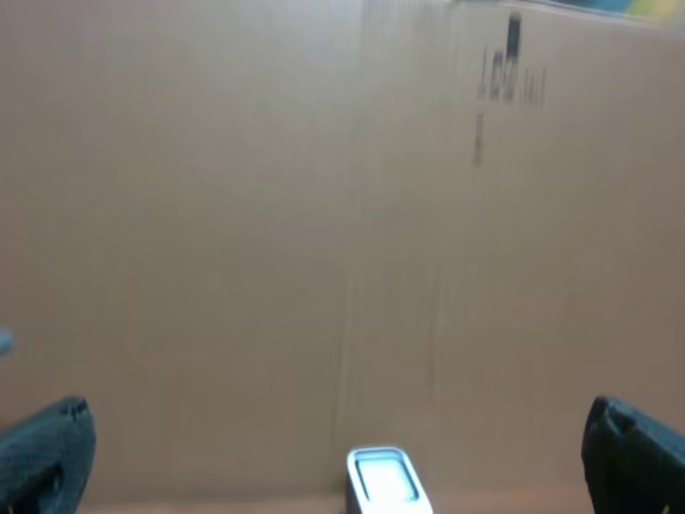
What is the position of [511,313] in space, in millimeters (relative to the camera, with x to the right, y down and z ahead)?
(269, 90, 744)

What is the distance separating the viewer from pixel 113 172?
61.2 centimetres

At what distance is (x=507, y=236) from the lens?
73.5 cm

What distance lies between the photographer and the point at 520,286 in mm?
745

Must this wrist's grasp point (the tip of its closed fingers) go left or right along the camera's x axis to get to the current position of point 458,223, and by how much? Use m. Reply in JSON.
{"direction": "right", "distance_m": 0.181}

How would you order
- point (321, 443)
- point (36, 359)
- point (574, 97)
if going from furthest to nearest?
point (574, 97), point (321, 443), point (36, 359)

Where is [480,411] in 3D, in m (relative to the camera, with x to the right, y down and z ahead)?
(0.220, 0.247, 0.742)

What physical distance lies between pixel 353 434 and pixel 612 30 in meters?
0.763

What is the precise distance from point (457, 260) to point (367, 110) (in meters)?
0.263

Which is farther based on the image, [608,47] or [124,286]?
[608,47]

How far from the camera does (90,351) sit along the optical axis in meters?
0.618

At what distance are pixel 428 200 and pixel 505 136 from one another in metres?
0.162

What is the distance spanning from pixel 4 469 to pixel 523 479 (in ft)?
2.776

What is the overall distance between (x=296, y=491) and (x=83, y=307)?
1.324ft

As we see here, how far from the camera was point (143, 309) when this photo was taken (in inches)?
24.74

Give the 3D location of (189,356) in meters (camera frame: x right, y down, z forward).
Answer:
(-0.215, 0.139, 0.645)

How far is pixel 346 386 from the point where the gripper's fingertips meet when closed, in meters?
0.619

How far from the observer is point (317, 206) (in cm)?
66.9

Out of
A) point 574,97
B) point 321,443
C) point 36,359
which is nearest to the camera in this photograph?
point 36,359

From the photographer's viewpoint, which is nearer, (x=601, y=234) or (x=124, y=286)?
(x=124, y=286)

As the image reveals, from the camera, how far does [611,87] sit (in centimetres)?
75.8

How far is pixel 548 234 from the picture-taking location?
750 millimetres

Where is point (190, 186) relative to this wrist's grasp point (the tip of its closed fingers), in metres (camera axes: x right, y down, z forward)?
(-0.206, -0.131, 0.537)

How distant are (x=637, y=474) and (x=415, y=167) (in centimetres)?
64.8

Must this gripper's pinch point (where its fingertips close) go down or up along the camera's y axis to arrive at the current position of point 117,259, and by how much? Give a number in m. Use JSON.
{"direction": "up", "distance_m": 0.031}

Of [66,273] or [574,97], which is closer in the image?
[66,273]

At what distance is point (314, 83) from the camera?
65.9cm
